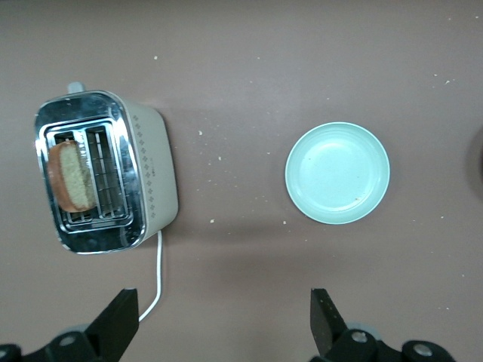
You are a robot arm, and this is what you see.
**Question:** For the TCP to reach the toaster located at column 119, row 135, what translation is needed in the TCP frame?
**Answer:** Go 17.3 centimetres to the left, 11.1 centimetres up and 27.5 centimetres forward.

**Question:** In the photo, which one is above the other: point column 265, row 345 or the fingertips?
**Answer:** The fingertips appear above point column 265, row 345 in the photo.

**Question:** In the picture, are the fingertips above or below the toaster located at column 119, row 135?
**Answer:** The fingertips appear below the toaster located at column 119, row 135 in the picture.

